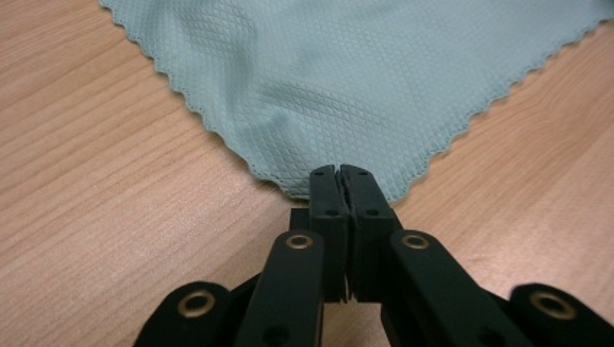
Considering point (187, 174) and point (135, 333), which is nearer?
point (135, 333)

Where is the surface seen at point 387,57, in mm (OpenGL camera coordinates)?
(37, 54, -146)

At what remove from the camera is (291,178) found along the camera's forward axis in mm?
103

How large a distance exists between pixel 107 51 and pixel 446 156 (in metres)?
0.157

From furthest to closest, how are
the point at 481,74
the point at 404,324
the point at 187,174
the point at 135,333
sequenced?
the point at 481,74
the point at 187,174
the point at 135,333
the point at 404,324

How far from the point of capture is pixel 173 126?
12.8 centimetres

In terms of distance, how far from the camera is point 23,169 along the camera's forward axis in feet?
0.386

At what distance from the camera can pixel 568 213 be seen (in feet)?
0.383

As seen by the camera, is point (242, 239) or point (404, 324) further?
point (242, 239)

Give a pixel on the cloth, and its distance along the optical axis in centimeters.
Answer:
(341, 94), 13.3 centimeters

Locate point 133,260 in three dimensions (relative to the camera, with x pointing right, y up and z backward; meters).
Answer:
(-0.058, -0.029, -0.105)

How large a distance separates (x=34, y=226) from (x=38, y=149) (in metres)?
0.032

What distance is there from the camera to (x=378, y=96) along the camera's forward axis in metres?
0.136

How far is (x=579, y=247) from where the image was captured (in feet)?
0.366

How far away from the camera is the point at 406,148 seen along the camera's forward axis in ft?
0.413

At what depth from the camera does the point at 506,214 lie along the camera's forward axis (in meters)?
0.116

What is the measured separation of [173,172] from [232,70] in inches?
2.12

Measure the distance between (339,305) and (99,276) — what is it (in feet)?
0.260
